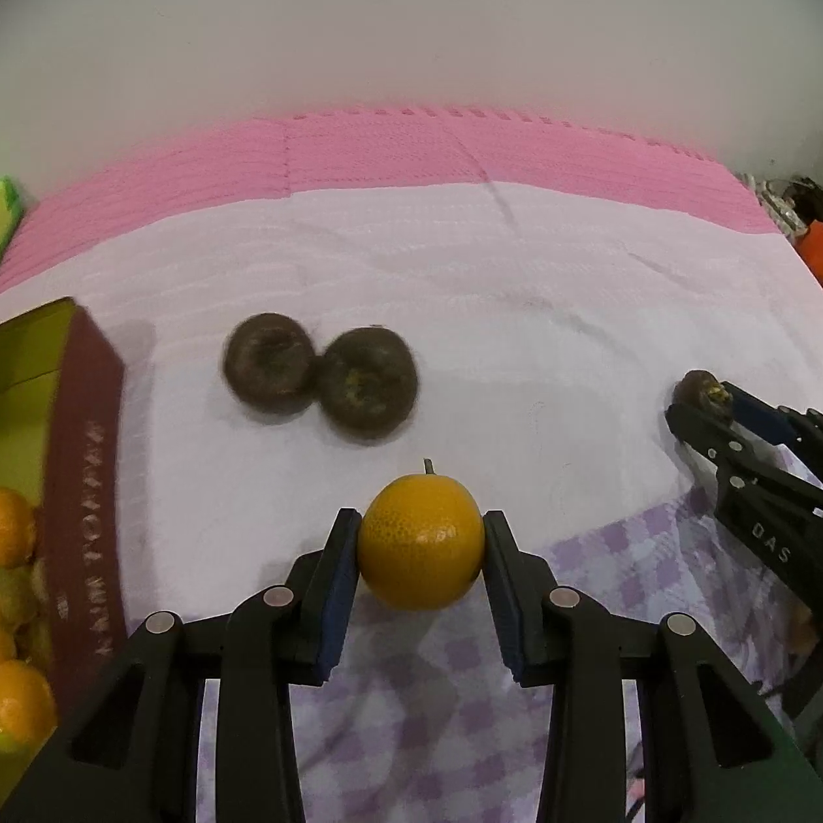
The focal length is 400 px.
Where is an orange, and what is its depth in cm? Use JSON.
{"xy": [419, 550], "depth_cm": 9.9}
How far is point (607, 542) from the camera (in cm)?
15.1
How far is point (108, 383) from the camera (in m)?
0.145
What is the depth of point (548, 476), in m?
0.163
